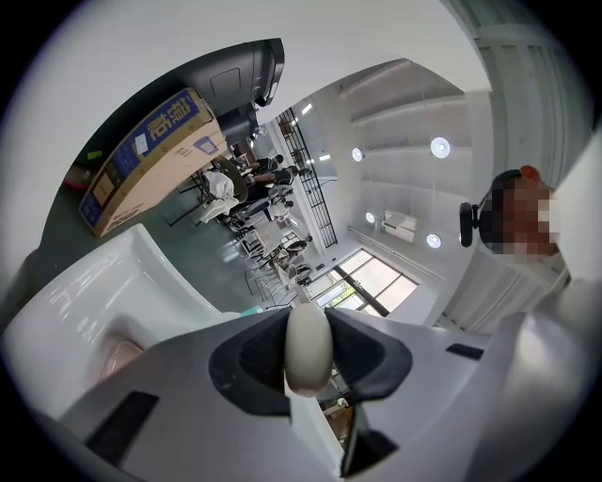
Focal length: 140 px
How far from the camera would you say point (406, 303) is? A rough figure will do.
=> 391cm or so.
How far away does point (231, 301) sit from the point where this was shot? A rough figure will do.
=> Close to 126cm.
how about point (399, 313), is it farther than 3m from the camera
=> yes
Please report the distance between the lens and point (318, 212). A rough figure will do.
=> About 642cm from the camera.
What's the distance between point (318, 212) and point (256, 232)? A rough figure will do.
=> My estimate is 432cm.
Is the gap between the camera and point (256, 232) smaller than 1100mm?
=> no
